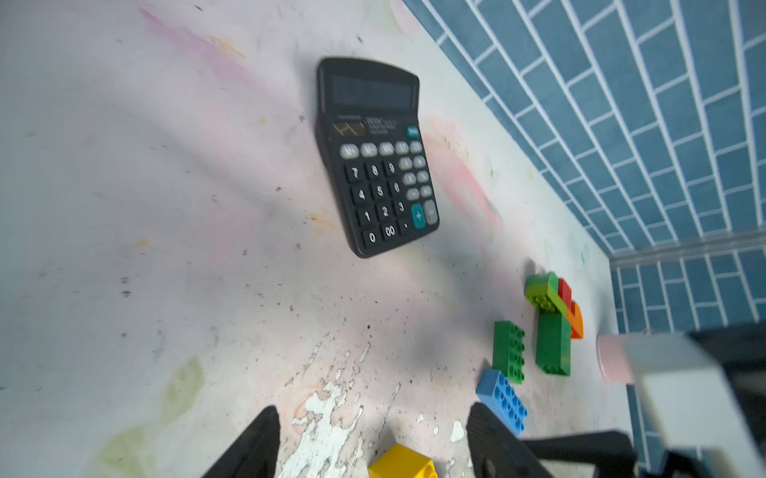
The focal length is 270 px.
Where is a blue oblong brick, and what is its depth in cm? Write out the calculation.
Position in the image: (502, 399)
Endpoints: (481, 376), (524, 419)
Size in pixels = sqrt((524 - 481)^2 + (419 - 376)^2) = 61 px
Actual size: about 6.8 cm
Distance = focal length * actual size / size in pixels = 270 * 6.8 / 61 = 30.1 cm
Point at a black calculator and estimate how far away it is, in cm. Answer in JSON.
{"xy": [374, 157], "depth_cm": 23.3}
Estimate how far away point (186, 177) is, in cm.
16.5
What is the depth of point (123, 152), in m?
0.149
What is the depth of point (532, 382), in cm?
36.9
